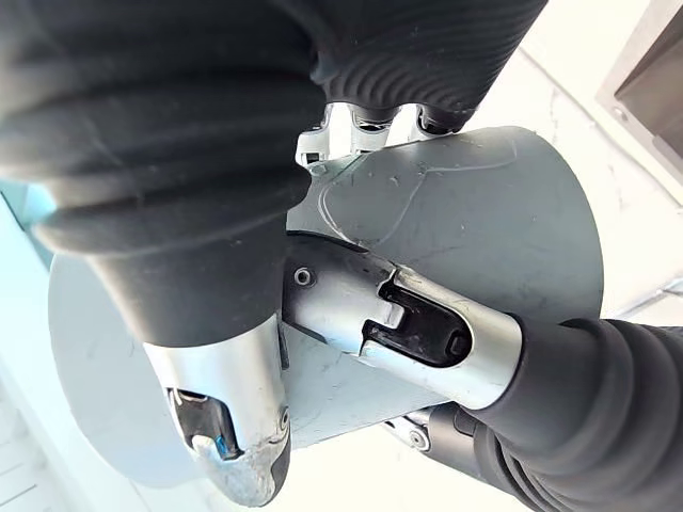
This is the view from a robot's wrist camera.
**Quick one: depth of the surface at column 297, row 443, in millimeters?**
Relative to the camera, the surface at column 297, row 443 sits at a depth of 93 millimeters.

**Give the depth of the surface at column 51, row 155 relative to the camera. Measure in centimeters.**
The camera sees the surface at column 51, row 155 at a depth of 4.2 centimeters.

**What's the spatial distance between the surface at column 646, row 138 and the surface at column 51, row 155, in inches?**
distance from the surface at column 646, row 138 to the surface at column 51, row 155 is roughly 24.5 inches

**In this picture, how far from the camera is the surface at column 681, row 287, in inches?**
From the viewpoint of this photo, the surface at column 681, row 287 is 22.3 inches away.

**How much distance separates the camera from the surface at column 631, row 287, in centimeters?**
The camera sees the surface at column 631, row 287 at a depth of 60.2 centimeters.

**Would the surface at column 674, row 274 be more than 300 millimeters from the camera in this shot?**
Yes

